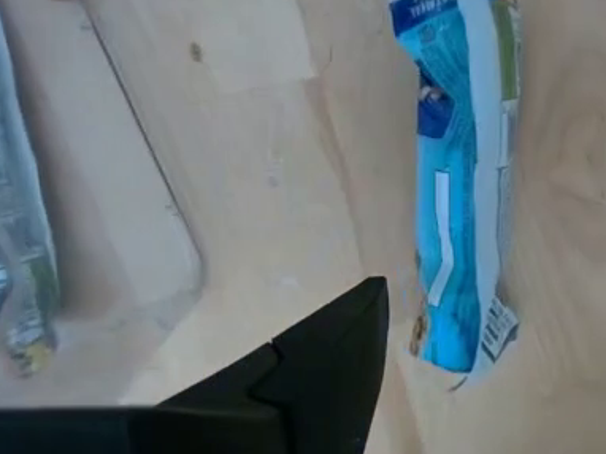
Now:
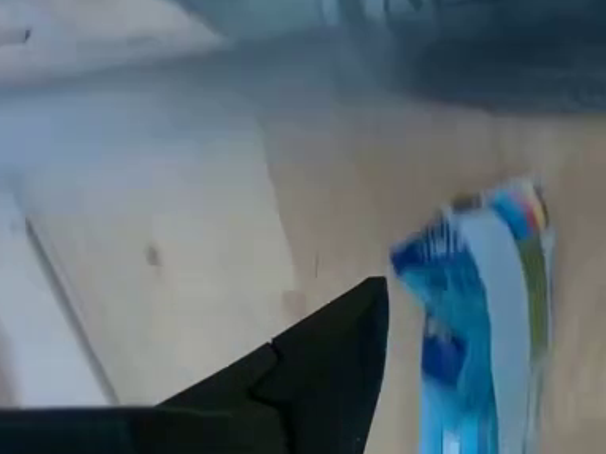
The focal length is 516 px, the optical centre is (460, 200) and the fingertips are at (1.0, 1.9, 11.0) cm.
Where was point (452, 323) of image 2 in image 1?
[439, 72]
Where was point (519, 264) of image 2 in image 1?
[491, 17]
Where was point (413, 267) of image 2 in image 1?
[408, 27]
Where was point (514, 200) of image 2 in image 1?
out of view
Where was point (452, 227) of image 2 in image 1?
out of view
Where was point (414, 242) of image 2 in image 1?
out of view
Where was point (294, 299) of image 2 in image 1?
[313, 87]
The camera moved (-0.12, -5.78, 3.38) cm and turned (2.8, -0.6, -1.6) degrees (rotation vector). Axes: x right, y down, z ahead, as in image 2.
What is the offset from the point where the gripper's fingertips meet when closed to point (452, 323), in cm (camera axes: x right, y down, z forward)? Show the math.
In image 1: (439, 72)
Lens distortion: small
Corrected for the turn = (439, 72) rotated by (-2.8, 0.6, 1.6) degrees = (448, 98)
Shift in y = 98 - 323 = -225 px
Pixels from centre = 98 - 200 = -102 px
Depth = (focal length * move down - pixels from centre * move ahead) / shift = (516 * (-5.78) - (-102) * 3.38) / (-225) = (-2982.48 - (-344.76)) / (-225) = -2637.72 / (-225) = 11.7 cm
Right of the camera = (x - centre x) * depth / focal length = (452 - 460) * 11.7 / 516 = -0.2 cm
Down from the camera = (y - centre y) * depth / focal length = (323 - 200) * 11.7 / 516 = 2.8 cm
Offset = (right, down, depth) - fingertips = (-0.2, 2.8, 11.7) - (1.0, 1.9, 11.0) = (-1.2, 0.9, 0.7) cm
Between the fingers? maybe
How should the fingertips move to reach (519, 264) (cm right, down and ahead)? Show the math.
In image 1: (491, 17)
Lens distortion: small
Corrected for the turn = (491, 17) rotated by (-2.8, 0.6, 1.6) degrees = (501, 46)
Shift in y = 46 - 264 = -218 px
Pixels from centre = 46 - 200 = -154 px
Depth = (focal length * move down - pixels from centre * move ahead) / shift = (516 * (-5.78) - (-154) * 3.38) / (-218) = (-2982.48 - (-520.52)) / (-218) = -2461.96 / (-218) = 11.3 cm
Right of the camera = (x - centre x) * depth / focal length = (519 - 460) * 11.3 / 516 = 1.3 cm
Down from the camera = (y - centre y) * depth / focal length = (264 - 200) * 11.3 / 516 = 1.4 cm
Offset = (right, down, depth) - fingertips = (1.3, 1.4, 11.3) - (1.0, 1.9, 11.0) = (0.3, -0.5, 0.3) cm
Between the fingers? yes
